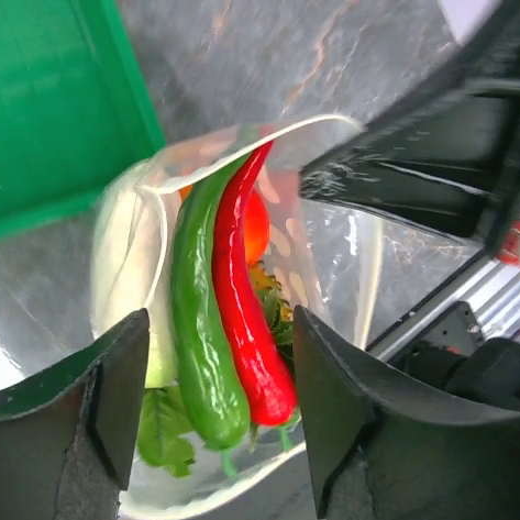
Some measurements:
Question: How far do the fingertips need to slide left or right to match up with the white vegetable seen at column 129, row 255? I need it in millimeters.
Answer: 44 mm to the left or so.

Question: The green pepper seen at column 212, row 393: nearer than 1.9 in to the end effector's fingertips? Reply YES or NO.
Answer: NO

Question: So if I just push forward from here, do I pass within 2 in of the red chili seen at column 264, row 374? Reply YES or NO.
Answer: NO

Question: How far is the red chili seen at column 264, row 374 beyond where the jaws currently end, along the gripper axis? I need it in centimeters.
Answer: I'd say 2.0 cm.

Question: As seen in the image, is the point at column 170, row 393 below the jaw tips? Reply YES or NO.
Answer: YES.

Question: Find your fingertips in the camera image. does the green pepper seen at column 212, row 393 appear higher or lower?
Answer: The green pepper seen at column 212, row 393 is lower in the camera image.

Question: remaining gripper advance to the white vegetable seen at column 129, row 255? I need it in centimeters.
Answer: Around 5.5 cm forward.

